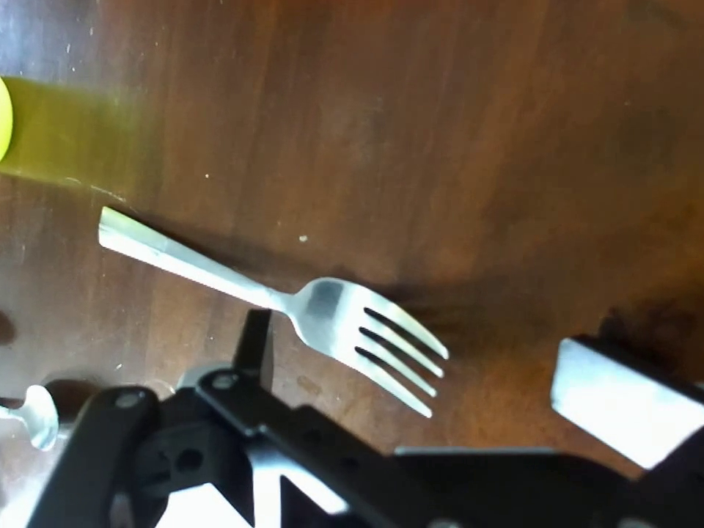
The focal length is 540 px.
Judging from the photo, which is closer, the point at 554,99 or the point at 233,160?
the point at 554,99

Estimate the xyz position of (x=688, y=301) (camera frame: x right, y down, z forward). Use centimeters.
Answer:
(8.1, 0.9, 13.6)

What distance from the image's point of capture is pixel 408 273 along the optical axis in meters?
0.17

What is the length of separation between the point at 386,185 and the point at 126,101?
0.14 metres

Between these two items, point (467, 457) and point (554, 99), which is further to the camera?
point (554, 99)

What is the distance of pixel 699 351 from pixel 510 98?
0.263 ft

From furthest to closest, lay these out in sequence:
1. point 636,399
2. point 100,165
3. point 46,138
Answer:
point 46,138 > point 100,165 > point 636,399

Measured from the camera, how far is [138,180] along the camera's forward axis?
0.24 metres

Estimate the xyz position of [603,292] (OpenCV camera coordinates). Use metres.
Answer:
(0.065, 0.007, 0.145)

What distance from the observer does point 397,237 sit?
175 mm

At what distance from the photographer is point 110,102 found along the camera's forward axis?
0.24 metres

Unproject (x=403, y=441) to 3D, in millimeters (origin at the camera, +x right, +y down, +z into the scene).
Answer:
(17, 59, 178)

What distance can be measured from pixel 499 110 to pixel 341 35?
0.202 ft

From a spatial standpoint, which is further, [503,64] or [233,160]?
[233,160]

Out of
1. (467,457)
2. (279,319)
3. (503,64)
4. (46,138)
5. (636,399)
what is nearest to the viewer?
(467,457)

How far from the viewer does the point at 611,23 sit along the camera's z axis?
0.463 ft

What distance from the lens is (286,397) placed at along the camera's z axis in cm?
20.3

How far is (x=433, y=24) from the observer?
16.5cm

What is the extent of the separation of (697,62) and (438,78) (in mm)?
64

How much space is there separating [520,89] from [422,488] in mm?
116

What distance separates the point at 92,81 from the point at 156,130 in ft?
0.17

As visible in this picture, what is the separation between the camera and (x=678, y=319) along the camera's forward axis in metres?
0.14

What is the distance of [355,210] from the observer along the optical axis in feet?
0.60
